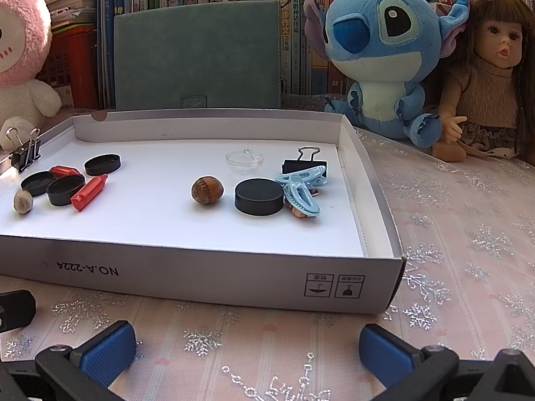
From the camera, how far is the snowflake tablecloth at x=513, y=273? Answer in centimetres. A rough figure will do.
It's roughly 19 centimetres from the lens.

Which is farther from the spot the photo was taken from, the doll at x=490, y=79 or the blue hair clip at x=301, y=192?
It's the doll.

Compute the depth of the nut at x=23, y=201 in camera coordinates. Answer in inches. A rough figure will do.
About 9 inches from the camera.

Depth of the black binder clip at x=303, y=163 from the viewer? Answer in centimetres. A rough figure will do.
The camera is 27 centimetres from the black binder clip at x=303, y=163.

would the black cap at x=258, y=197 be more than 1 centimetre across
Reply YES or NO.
YES

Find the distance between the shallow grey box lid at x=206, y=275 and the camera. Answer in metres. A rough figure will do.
Around 0.16 metres.

